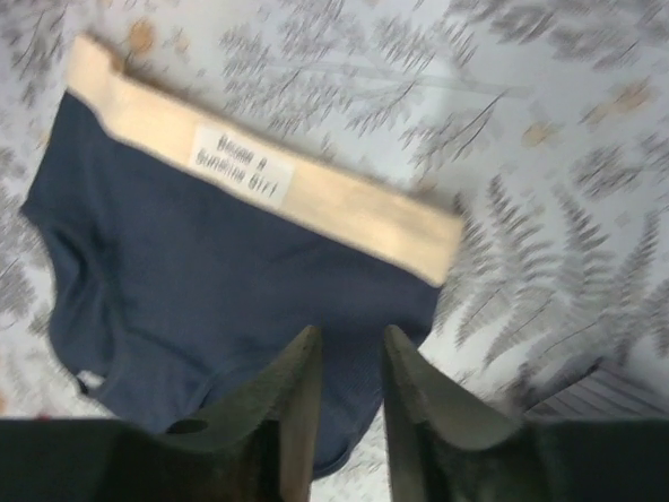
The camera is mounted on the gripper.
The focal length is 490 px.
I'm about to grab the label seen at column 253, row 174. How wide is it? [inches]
1.2 inches wide.
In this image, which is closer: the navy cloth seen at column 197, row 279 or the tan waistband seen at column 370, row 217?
The tan waistband is nearer.
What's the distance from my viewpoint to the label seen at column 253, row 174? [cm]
Somewhere near 27.8 centimetres.
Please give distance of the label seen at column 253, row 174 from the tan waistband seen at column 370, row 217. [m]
Looks like 0.072 metres.
